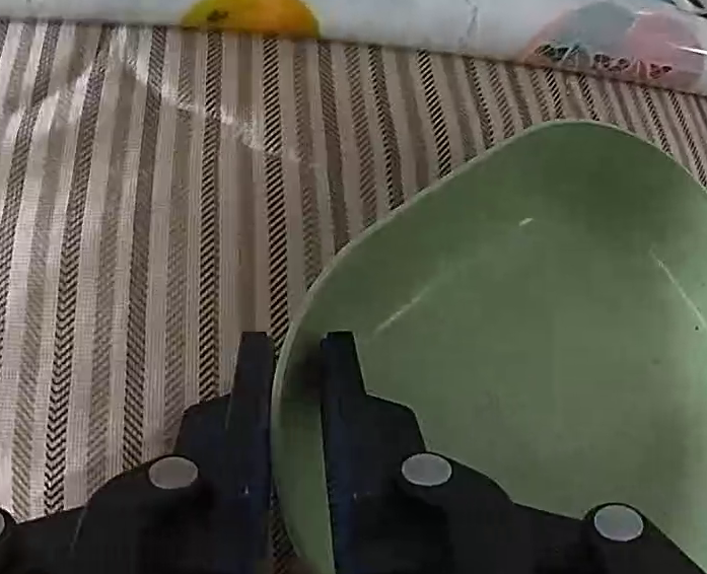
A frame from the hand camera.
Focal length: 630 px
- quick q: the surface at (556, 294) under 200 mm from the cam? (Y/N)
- Y
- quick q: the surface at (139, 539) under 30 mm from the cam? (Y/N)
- N
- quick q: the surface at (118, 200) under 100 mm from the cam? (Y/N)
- N
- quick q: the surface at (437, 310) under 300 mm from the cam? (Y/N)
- Y
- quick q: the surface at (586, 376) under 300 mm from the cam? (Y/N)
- Y
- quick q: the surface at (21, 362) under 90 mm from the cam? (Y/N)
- N
